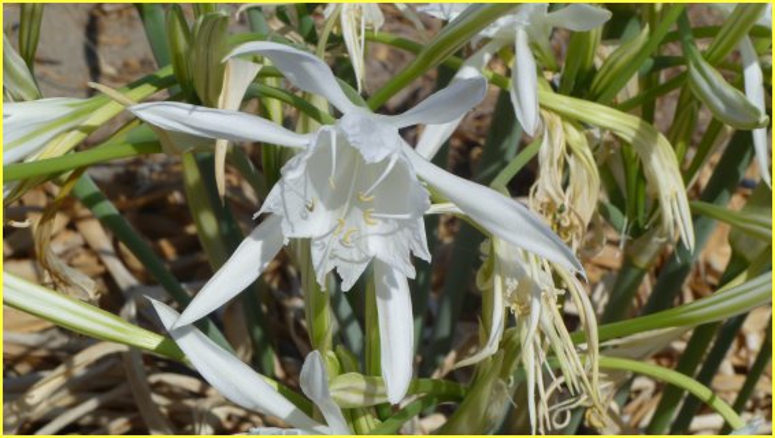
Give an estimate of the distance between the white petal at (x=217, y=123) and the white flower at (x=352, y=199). 4.4 cm
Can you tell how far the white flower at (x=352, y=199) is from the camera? 38.8 cm
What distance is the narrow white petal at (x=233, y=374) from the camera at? 38.3 cm
